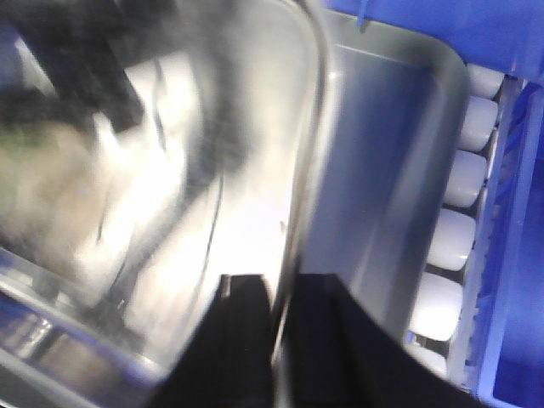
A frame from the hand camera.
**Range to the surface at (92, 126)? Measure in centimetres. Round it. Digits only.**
22

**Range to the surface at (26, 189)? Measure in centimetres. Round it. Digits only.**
28

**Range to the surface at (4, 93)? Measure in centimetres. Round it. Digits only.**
24

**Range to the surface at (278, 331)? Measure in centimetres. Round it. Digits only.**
9

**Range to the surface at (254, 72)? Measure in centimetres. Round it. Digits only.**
17

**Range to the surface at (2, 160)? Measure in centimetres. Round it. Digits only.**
28

